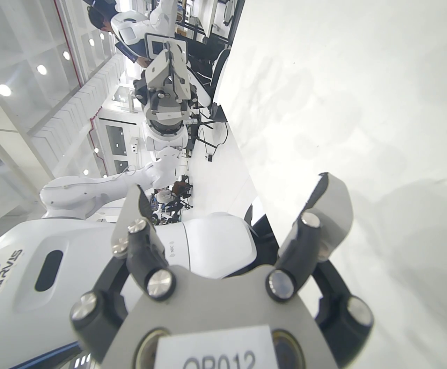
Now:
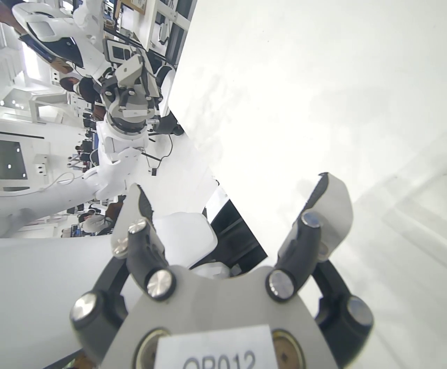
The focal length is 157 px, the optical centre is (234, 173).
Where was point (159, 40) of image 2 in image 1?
[223, 21]
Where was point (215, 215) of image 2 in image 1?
[261, 215]
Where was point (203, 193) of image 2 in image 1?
[253, 185]
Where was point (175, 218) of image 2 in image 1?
[213, 221]
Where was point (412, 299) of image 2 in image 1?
out of view
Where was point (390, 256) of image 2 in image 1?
out of view
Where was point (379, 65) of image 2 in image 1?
out of view
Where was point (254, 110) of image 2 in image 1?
[317, 107]
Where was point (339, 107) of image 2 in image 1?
out of view
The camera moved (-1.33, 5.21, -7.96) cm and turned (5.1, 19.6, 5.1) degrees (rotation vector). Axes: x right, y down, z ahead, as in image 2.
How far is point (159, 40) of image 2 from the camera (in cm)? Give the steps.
Match in image 1: (223, 21)
Lens distortion: small
Without the rotation = (223, 21) rotated by (-5.1, -19.6, -5.1) degrees = (155, 37)
Parallax in x = 155 - 159 = -4 px, too small to triangulate
Depth ~ 191.8 cm
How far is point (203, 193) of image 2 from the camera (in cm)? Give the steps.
Match in image 1: (253, 185)
Lens distortion: small
Without the rotation = (253, 185) rotated by (-5.1, -19.6, -5.1) degrees = (200, 200)
Parallax in y = 200 - 193 = 7 px, too small to triangulate
Depth ~ 144.2 cm
